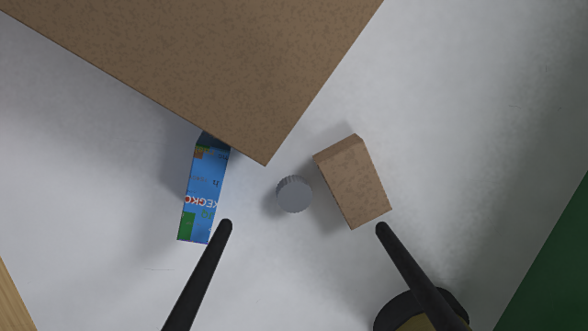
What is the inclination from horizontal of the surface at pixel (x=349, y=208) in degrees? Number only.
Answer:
0
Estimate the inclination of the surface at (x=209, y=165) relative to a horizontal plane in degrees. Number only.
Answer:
0
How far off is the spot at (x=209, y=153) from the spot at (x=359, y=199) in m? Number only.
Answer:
0.11
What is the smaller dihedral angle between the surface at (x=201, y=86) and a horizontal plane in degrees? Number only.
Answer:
0
